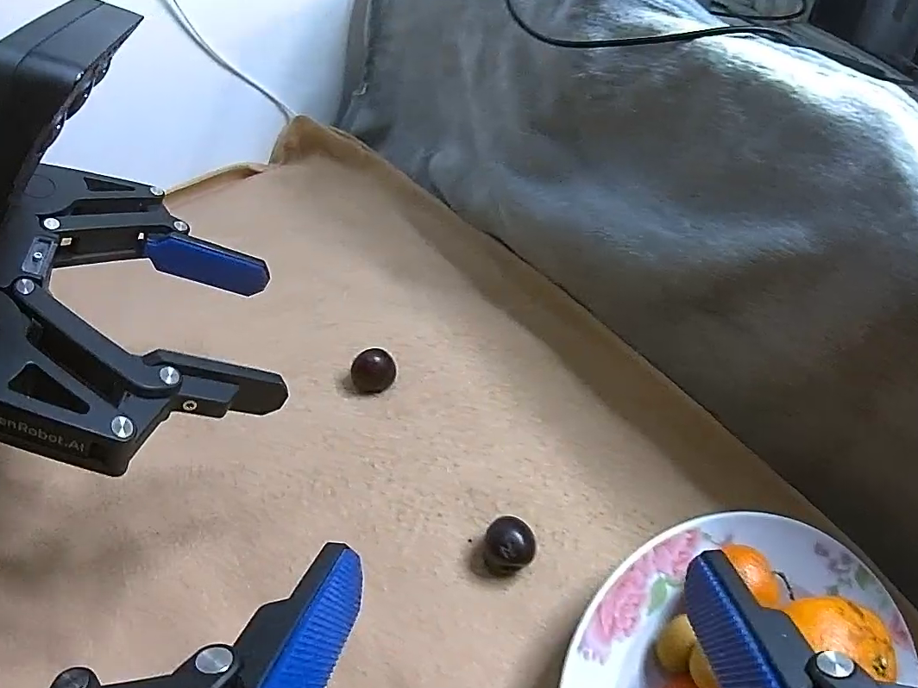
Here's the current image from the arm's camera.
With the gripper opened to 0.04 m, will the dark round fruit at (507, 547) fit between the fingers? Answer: yes
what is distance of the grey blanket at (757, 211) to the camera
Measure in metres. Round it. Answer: 0.20 m
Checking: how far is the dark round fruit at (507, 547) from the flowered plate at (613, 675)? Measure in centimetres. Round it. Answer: 7 cm
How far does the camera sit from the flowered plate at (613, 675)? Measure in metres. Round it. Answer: 0.18 m
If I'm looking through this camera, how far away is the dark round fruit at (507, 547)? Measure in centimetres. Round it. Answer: 21 cm
